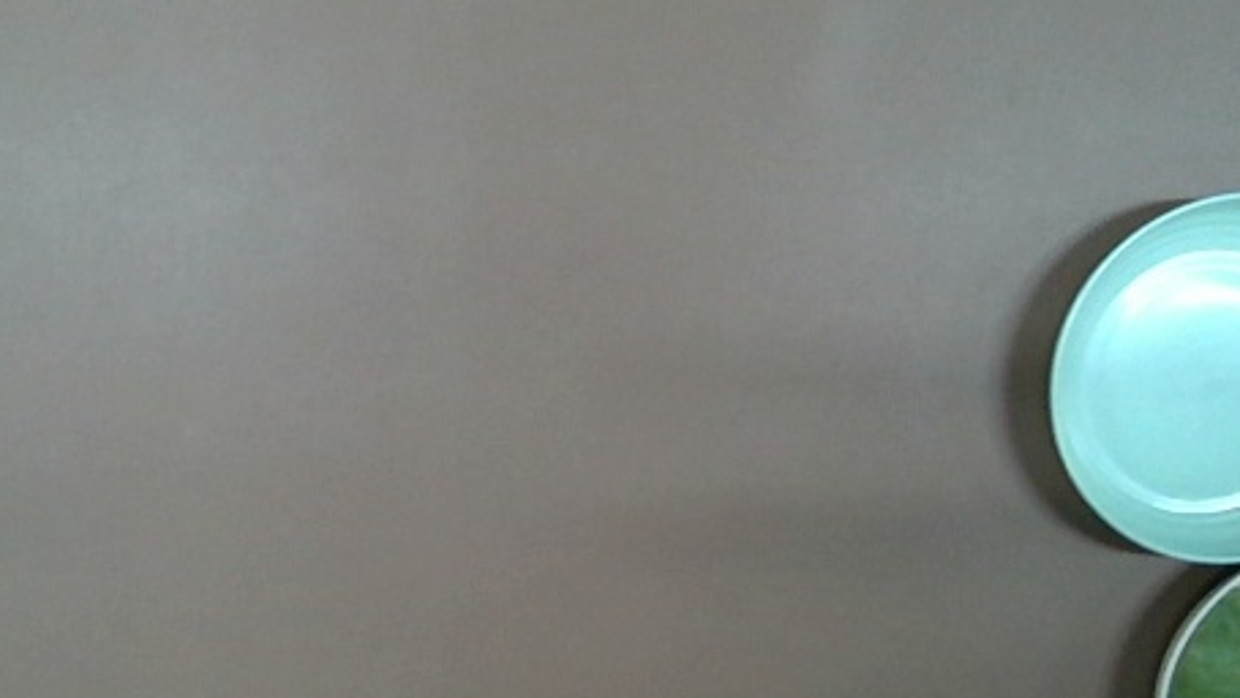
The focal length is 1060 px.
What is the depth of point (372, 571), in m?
0.59
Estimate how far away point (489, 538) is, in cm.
59.0
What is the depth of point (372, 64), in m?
0.56
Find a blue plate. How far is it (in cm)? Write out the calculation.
Position in the image: (1205, 369)
Opposite edges: (1204, 200), (1204, 560)
Size in the image = 560 − 200 = 360 px
Real size ≈ 19.4 cm
Depth = focal length × real size ÷ size in the image = 1060 × 19.4 ÷ 360 = 57.1 cm
